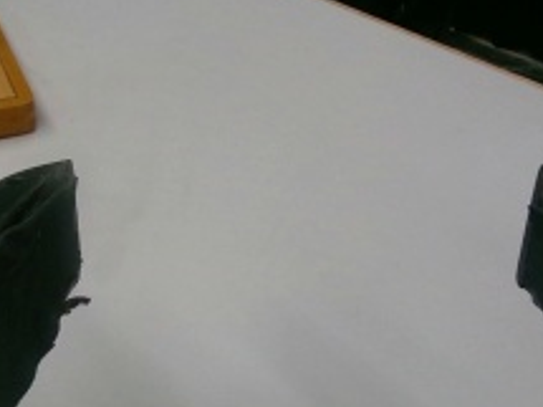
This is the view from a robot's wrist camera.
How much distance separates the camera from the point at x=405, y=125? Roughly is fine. Looking through the camera, the point at x=405, y=125 is about 38 centimeters away.
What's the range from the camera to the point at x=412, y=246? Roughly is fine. The point at x=412, y=246 appears at a camera distance of 28 centimeters.
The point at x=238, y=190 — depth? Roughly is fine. The point at x=238, y=190 lies at roughly 30 centimeters from the camera.
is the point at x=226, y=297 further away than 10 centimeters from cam Yes.
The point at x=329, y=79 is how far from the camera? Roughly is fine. The point at x=329, y=79 lies at roughly 41 centimeters from the camera.
